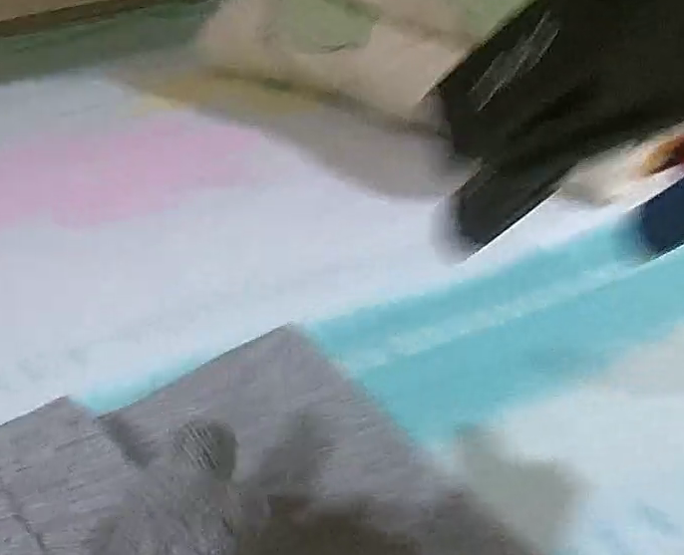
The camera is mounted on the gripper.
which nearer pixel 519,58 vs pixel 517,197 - Pixel 519,58.
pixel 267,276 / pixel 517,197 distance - 25 cm.
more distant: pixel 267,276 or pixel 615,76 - Pixel 267,276.
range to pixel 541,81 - 14 cm.
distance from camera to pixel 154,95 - 79 cm.
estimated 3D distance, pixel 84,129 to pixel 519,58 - 62 cm.
